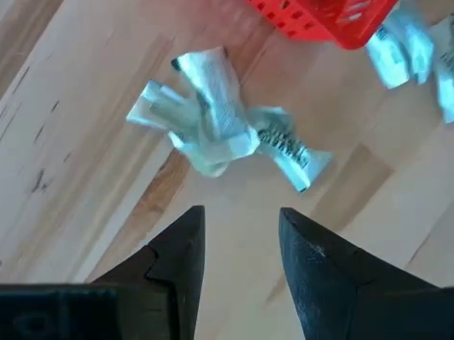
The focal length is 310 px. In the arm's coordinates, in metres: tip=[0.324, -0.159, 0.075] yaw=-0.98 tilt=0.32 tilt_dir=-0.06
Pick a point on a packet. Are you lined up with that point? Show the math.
Packet: at (302, 162)
Spot straight below the gripper: (210, 191)
Offset right in the picture: about 0.051 m
Offset up in the picture: about 0.016 m
Picture right, in the arm's axes = (cos(yaw), sin(yaw)) = (cos(-0.98), sin(-0.98)) = (0.557, -0.830)
Picture up, in the arm's axes = (-sin(yaw), cos(yaw)) = (0.830, 0.557)
Move = offset right * picture right + offset up * picture up = 0.051 * (0.557, -0.830) + 0.016 * (0.830, 0.557) = (0.042, -0.033) m
Target = tip + move = (0.324, -0.159) + (0.042, -0.033) = (0.366, -0.192) m
Distance to move = sqrt(0.042^2 + (-0.033)^2) = 0.053 m
Lined up (within 0.02 m)? 0.053 >= 0.02, so no
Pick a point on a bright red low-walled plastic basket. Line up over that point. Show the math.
Bright red low-walled plastic basket: at (340, 18)
Spot straight below the gripper: (210, 191)
Offset right in the picture: about 0.049 m
Offset up in the picture: about 0.082 m
Picture right, in the arm's axes = (cos(yaw), sin(yaw)) = (cos(-0.98), sin(-0.98)) = (0.557, -0.830)
Picture up, in the arm's axes = (-sin(yaw), cos(yaw)) = (0.830, 0.557)
Move = offset right * picture right + offset up * picture up = 0.049 * (0.557, -0.830) + 0.082 * (0.830, 0.557) = (0.095, 0.005) m
Target = tip + move = (0.324, -0.159) + (0.095, 0.005) = (0.419, -0.154) m
Distance to move = sqrt(0.095^2 + 0.005^2) = 0.095 m
Lined up to begin with (within 0.02 m)? 0.095 >= 0.02, so no
